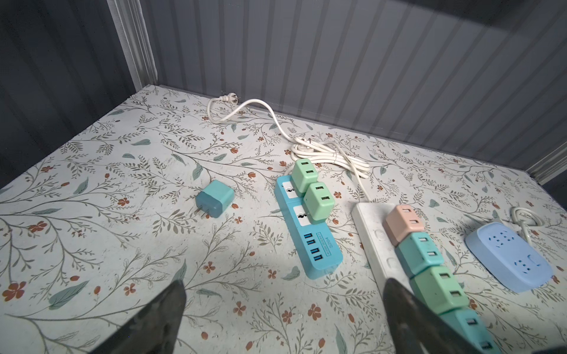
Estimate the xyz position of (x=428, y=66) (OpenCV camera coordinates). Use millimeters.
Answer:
(349, -249, 480)

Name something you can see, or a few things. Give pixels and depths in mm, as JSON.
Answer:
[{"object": "loose teal plug", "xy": [214, 199], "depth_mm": 301}, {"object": "white power strip", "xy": [377, 242], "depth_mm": 301}]

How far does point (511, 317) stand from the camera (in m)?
0.292

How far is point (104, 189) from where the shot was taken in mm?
307

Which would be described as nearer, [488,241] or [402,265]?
[402,265]

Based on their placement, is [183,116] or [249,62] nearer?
[183,116]

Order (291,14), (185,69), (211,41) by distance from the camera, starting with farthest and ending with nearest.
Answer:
(185,69) → (211,41) → (291,14)

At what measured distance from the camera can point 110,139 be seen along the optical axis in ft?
1.240

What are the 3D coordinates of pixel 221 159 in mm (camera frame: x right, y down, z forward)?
(-124, -32, 396)

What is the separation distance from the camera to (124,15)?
0.453m

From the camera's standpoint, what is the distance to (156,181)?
1.098 ft

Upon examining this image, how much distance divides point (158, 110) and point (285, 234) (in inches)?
15.88

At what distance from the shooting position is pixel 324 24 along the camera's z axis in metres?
0.448

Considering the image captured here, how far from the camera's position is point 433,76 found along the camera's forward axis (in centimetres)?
49.1

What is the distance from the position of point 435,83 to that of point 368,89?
15.9cm

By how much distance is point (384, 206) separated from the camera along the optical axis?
14.18 inches

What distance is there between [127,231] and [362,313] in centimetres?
33.3

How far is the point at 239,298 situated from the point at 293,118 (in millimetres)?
435
